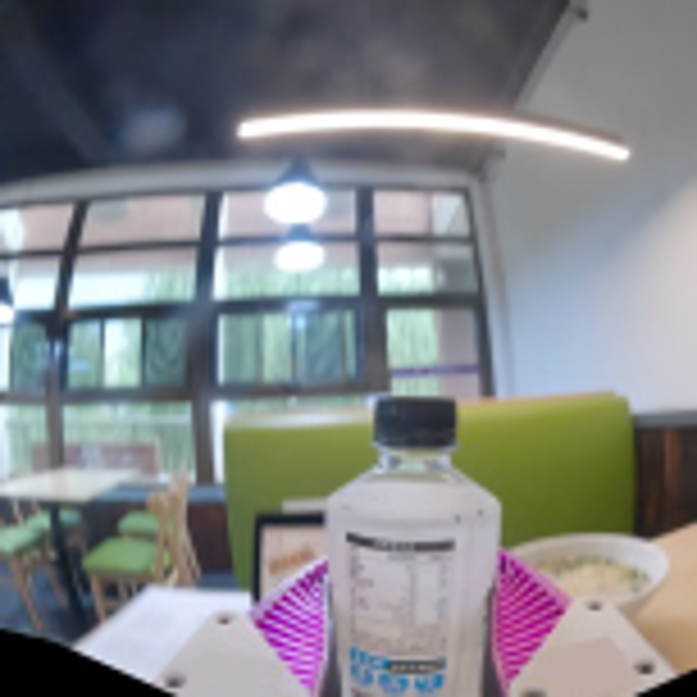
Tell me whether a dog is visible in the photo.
No, there is no dog visible in the photo.
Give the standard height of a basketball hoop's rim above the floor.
10 feet (about 3.05 metres)
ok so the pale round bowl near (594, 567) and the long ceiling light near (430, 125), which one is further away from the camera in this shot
long ceiling light
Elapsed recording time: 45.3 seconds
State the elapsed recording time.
45.3 seconds
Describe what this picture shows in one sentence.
A clear bottle with a black cap is between the magenta ribbed fingers of a gripper in a casual dining area with green seating, a bowl of food and large windows.
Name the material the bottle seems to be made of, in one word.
Plastic
